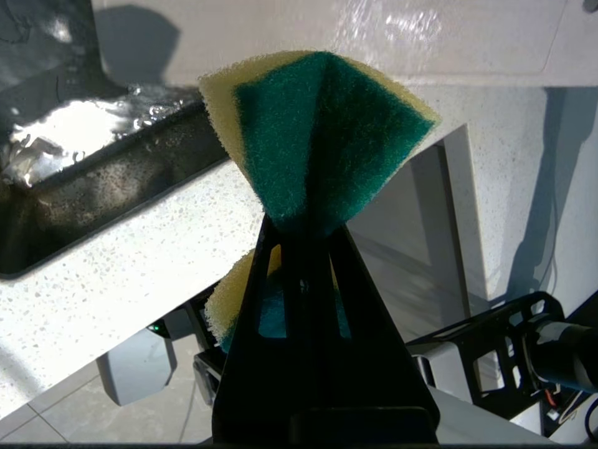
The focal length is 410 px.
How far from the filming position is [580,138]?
2.119 ft

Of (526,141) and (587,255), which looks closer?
(526,141)

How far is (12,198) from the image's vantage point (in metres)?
0.425

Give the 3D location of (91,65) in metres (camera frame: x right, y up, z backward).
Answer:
(-0.247, 0.190, -0.466)

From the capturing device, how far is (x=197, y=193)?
1.148ft

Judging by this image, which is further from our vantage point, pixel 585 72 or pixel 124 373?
pixel 124 373

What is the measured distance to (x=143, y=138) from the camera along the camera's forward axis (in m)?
0.503

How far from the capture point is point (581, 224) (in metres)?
0.712

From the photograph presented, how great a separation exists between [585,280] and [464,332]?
34.8cm

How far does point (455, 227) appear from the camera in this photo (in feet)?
2.103

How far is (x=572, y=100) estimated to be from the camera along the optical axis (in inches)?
24.11

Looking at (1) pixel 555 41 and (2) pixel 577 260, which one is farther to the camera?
(2) pixel 577 260

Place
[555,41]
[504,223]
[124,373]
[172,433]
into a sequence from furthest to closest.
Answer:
[172,433] > [124,373] > [504,223] > [555,41]

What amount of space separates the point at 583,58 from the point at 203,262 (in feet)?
1.127

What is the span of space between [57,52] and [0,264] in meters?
0.275

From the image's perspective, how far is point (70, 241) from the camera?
0.318m

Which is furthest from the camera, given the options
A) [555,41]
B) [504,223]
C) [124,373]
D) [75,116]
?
[124,373]

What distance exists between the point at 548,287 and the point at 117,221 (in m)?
0.697

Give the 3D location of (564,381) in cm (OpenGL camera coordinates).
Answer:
(36.0, -21.4, -57.6)

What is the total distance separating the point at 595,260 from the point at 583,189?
0.164m

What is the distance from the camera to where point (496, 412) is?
61.1 cm

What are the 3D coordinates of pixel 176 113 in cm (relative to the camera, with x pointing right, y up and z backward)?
(-16.0, 14.5, -51.8)

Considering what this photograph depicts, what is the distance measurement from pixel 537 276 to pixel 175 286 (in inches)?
23.40
